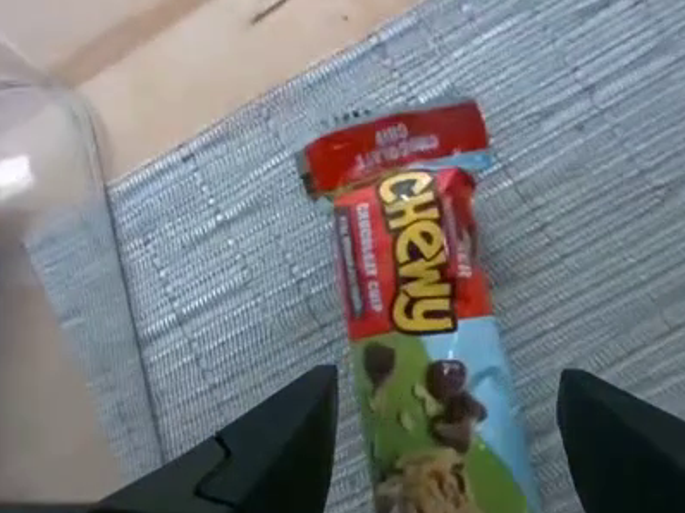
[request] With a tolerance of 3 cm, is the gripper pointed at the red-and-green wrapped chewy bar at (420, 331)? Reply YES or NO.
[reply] YES
